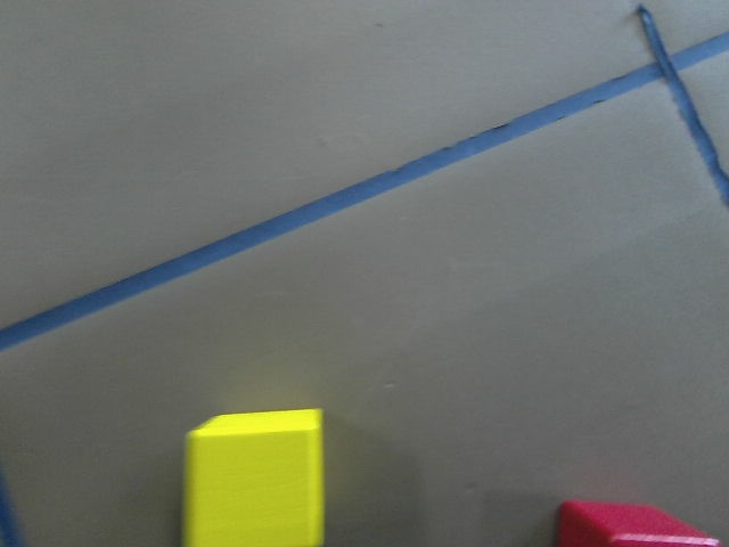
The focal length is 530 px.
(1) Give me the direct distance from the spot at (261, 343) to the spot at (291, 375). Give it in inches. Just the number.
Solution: 0.8
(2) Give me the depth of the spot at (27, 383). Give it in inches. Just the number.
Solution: 9.9
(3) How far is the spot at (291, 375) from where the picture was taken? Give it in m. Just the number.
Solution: 0.261
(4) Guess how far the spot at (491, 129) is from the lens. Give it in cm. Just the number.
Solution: 28.3
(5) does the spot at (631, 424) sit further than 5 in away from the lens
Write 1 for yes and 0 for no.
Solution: 1
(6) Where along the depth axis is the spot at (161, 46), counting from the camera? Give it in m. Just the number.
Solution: 0.275
